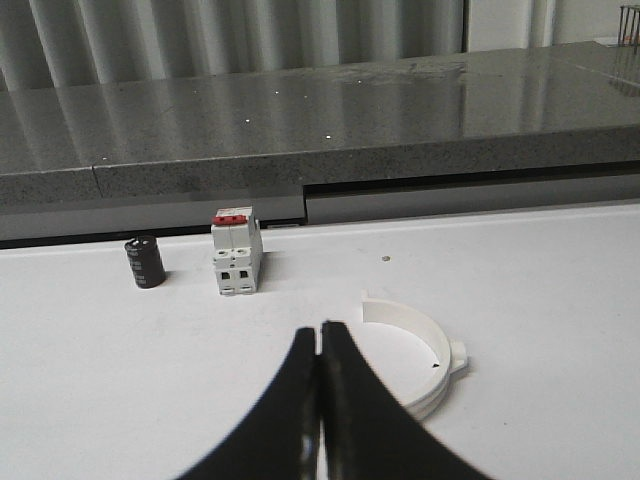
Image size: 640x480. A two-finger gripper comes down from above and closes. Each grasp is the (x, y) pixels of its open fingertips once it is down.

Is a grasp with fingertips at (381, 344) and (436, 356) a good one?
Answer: No

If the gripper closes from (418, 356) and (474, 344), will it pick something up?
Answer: Yes

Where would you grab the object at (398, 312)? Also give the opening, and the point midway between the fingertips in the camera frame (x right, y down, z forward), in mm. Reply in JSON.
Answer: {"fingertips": [[420, 350], [467, 341]], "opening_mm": 38, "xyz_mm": [98, 90, 380]}

